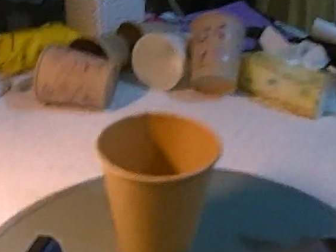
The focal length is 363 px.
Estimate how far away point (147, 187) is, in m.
0.180
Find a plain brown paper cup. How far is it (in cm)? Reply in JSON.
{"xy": [157, 187], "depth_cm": 18.0}
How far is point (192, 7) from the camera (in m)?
1.179
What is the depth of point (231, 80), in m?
0.418
